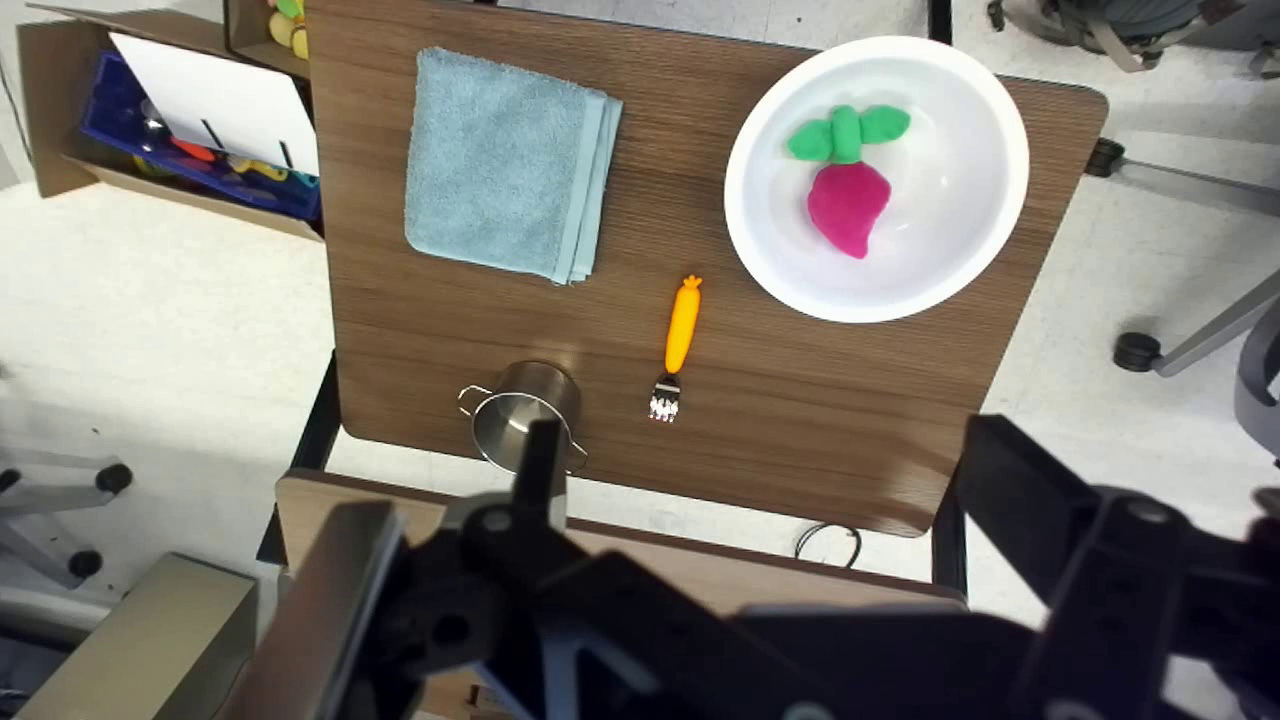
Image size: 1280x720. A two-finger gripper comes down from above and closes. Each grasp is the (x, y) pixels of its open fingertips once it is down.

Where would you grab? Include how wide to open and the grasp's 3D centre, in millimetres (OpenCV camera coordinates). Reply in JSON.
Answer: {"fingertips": [[533, 407], [542, 359]], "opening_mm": 56, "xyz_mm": [-99, 20, 688]}

